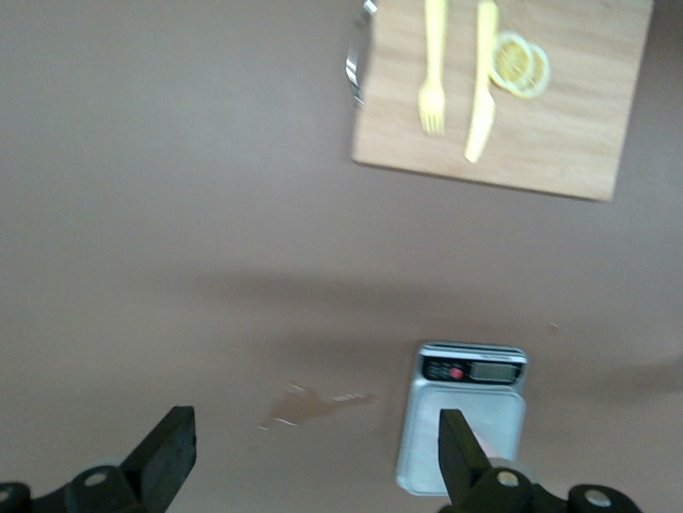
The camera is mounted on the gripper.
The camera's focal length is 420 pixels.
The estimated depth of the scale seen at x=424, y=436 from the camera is fifty-one centimetres.
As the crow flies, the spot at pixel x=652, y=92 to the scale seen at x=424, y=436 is fifty-one centimetres.
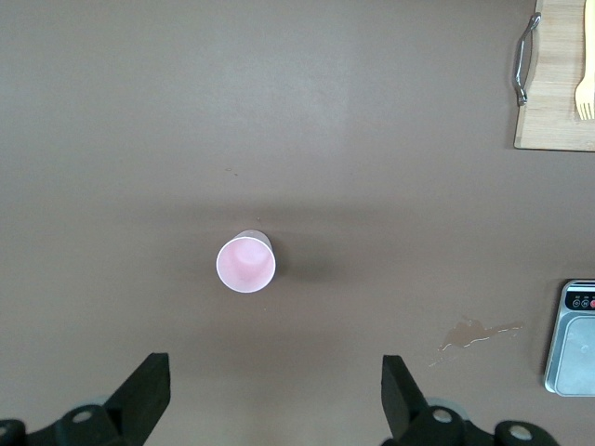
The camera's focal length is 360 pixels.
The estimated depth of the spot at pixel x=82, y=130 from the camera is forty-nine centimetres.
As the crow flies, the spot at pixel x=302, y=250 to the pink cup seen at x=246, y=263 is nine centimetres.
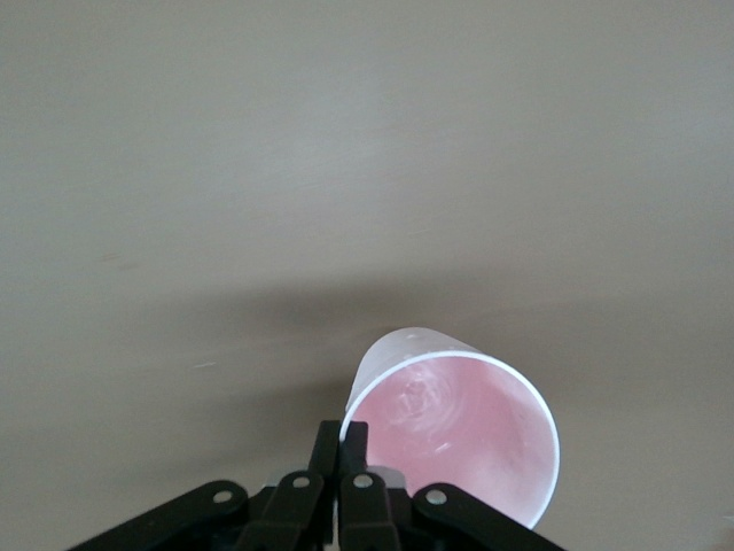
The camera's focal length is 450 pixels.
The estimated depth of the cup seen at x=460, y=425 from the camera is twenty-three centimetres.
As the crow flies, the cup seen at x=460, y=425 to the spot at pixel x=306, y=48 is twenty-one centimetres.
